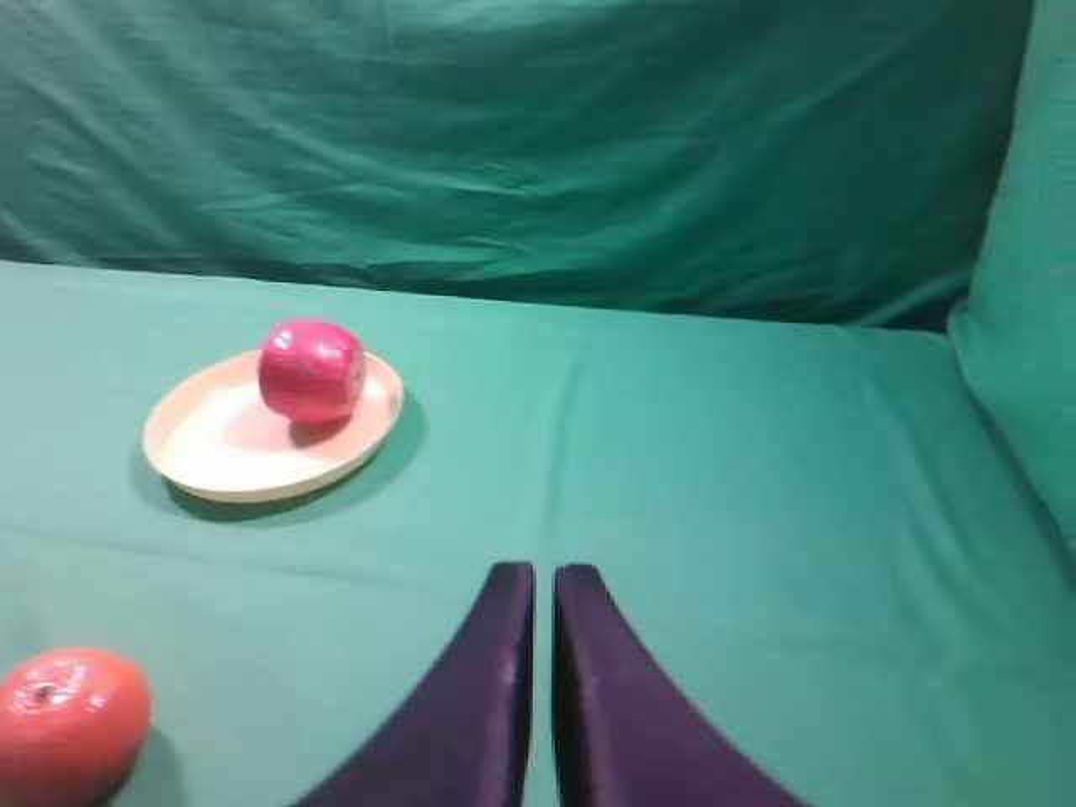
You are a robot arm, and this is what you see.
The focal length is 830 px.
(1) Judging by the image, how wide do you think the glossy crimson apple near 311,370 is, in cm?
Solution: Something like 7.1 cm.
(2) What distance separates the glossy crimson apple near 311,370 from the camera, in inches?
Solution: Around 22.6 in.
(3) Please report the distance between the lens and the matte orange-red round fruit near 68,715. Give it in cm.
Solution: Around 37.8 cm.
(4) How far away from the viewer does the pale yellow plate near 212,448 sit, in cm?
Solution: Somewhere near 61.3 cm.
